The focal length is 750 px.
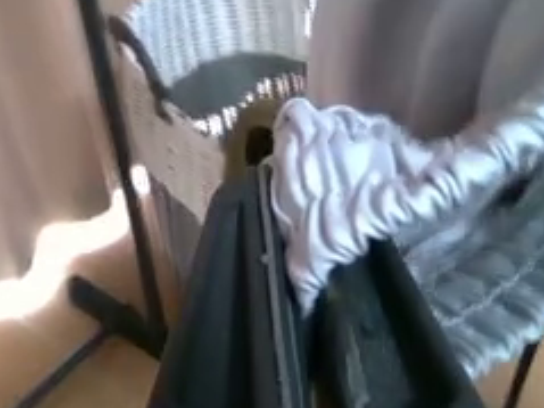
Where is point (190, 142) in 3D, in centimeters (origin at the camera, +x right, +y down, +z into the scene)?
(-9.0, -6.5, 78.6)

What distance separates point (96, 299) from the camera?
1.161 metres

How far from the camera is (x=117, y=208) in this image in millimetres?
1293

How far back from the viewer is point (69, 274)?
120.8 cm

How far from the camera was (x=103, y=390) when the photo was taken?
105.9 cm

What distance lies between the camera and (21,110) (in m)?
1.077

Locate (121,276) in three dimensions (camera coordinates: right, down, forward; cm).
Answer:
(-25.1, 12.1, 119.4)

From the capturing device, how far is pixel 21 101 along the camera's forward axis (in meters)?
1.071

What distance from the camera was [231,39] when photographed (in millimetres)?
1127

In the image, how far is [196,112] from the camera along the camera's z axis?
1114 mm

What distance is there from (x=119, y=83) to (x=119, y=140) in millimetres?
67

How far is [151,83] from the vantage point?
795 mm

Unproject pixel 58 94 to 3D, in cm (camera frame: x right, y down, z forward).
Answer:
(-33.3, -16.8, 112.1)
